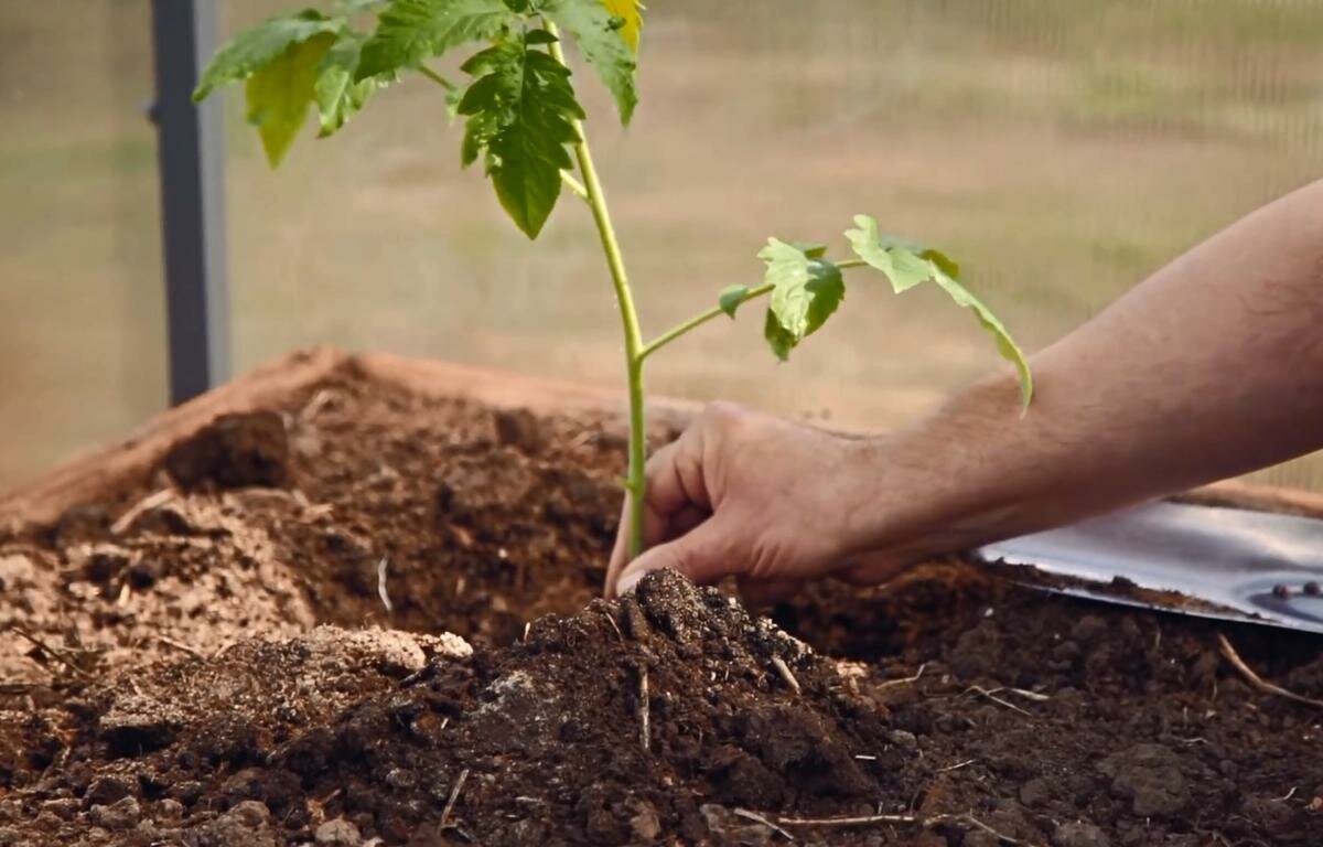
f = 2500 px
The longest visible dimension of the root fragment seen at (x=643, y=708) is 3.3 centimeters.
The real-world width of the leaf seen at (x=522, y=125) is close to 4.4 centimeters.
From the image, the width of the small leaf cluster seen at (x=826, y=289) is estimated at 6.5 centimeters.
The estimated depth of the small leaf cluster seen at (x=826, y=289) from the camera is 96.9 centimeters.
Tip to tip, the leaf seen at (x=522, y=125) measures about 7.4 centimeters.
